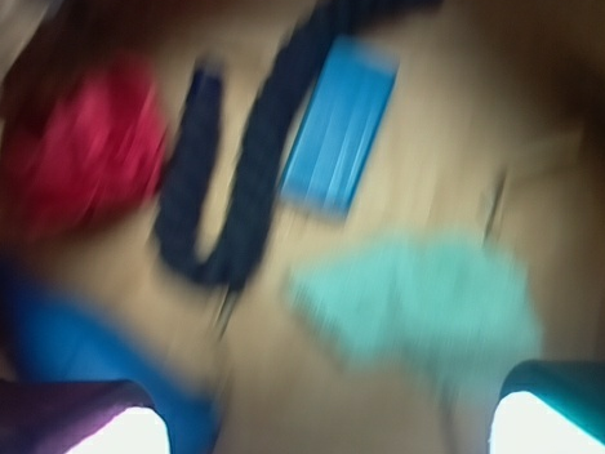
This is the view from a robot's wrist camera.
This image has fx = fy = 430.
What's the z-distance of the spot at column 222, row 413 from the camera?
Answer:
0.170 m, roughly.
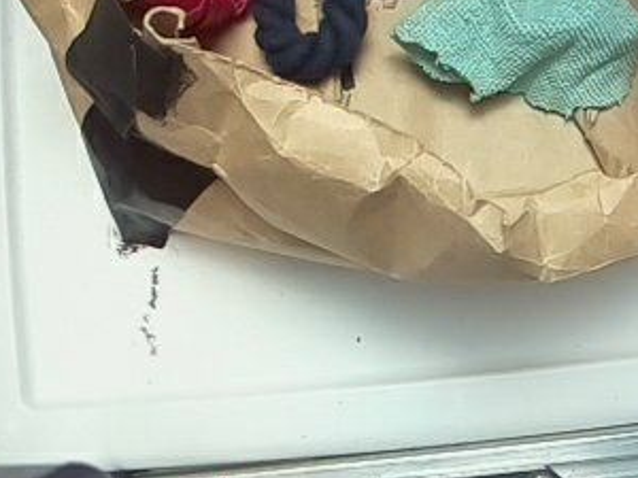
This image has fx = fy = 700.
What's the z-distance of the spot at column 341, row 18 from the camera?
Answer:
0.285 m, roughly.
